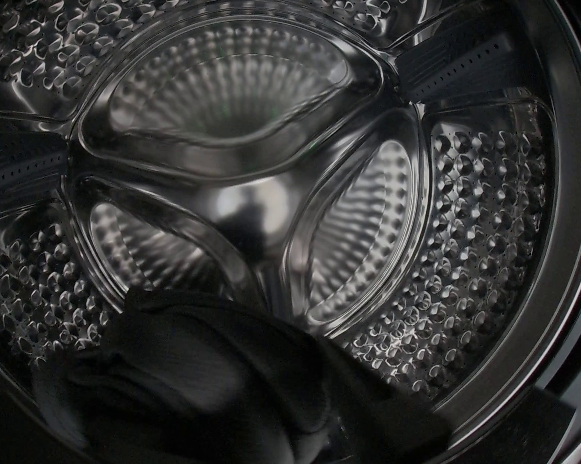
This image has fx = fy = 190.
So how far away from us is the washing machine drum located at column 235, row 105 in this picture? Looks like 7.0 inches.
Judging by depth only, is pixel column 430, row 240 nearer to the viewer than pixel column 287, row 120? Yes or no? No.
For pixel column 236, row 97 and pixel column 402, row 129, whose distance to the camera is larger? It's pixel column 402, row 129.
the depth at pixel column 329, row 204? I'd say 8.5 inches.
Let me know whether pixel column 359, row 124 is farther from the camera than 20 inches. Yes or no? No.
